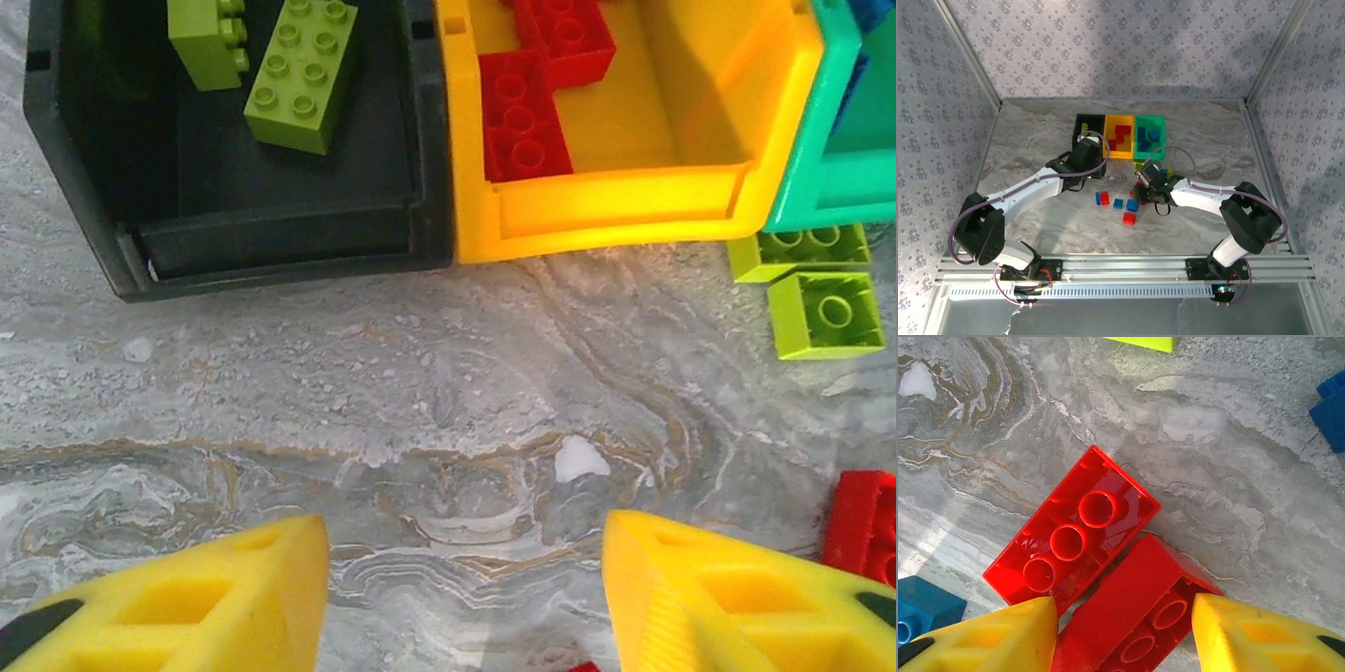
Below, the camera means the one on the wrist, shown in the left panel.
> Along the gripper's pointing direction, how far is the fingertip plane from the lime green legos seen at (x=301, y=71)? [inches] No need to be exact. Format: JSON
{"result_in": 7}
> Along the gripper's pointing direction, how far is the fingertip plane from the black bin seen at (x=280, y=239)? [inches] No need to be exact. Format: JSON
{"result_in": 5}
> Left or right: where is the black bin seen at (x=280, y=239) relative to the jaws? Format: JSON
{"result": "left"}
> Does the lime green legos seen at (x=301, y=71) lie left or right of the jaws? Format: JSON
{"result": "left"}
